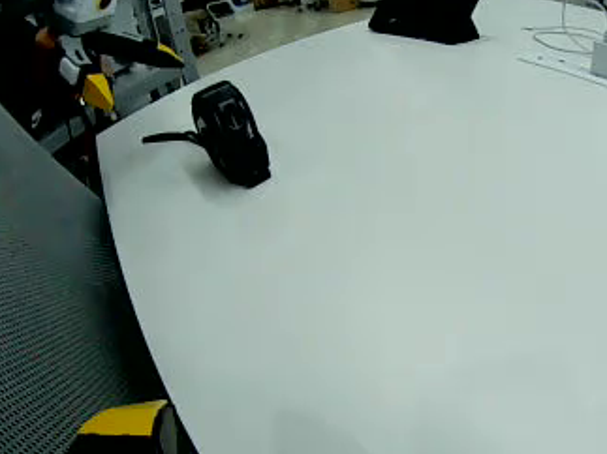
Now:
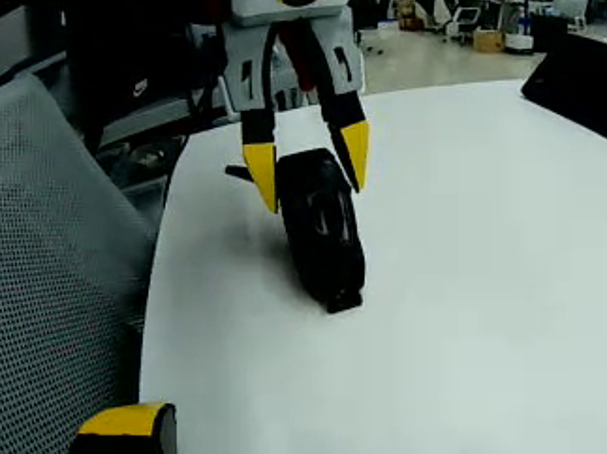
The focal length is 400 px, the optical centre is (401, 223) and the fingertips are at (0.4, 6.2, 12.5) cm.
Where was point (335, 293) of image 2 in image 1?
[249, 175]
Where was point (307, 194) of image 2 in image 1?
[219, 104]
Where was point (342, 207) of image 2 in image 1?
[244, 110]
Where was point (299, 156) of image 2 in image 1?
[208, 88]
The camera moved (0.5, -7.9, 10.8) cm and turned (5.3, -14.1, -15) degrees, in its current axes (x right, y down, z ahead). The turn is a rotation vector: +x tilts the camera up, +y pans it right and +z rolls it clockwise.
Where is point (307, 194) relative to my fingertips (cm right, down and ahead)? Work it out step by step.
Same point in image 1: (219, 104)
Lens distortion: too large to triangulate
Depth ≈ 24.0 cm
Right of the camera ≈ -5.8 cm
Down from the camera ≈ -1.8 cm
Offset = (right, down, depth) - fingertips = (-5.8, -1.8, 24.0) - (0.4, 6.2, 12.5) = (-6.2, -8.0, 11.5) cm
If I closed now, would that point be between the fingertips? no
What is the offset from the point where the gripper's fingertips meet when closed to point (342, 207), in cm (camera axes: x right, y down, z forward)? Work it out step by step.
Same point in image 1: (244, 110)
Lens distortion: too large to triangulate
Depth ≈ 24.7 cm
Right of the camera = (x - centre x) · depth / focal length = (342 - 401) · 24.7 / 400 = -3.6 cm
Down from the camera = (y - centre y) · depth / focal length = (207 - 223) · 24.7 / 400 = -1.0 cm
Offset = (right, down, depth) - fingertips = (-3.6, -1.0, 24.7) - (0.4, 6.2, 12.5) = (-4.0, -7.2, 12.2) cm
If I closed now, would that point be between the fingertips? no
